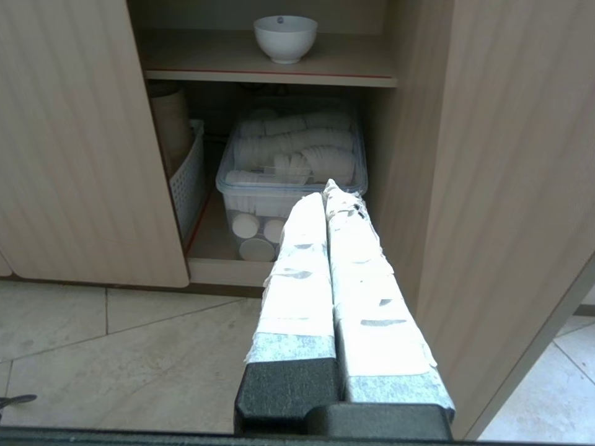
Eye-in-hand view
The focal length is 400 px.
Looking at this photo, is the spot at (62,217) or the white slotted basket near (187,179) farther from where the picture was taken?
I'd go with the white slotted basket near (187,179).
Is the spot at (437,55) nearer to the point the photo was taken from than the spot at (125,132)?
Yes
Can you tell if the spot at (36,316) is closer to the camera than the spot at (5,178)?
No
